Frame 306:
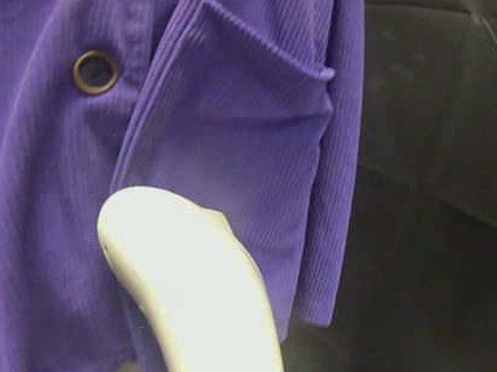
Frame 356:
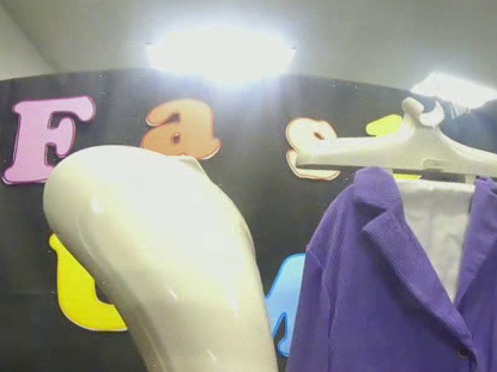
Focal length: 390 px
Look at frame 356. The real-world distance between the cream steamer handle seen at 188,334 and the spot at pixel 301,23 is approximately 2740 mm.
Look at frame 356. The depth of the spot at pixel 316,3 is 2222 mm.
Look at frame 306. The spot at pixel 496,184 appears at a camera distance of 457 mm.
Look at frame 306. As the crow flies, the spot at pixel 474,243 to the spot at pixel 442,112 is 220 mm.
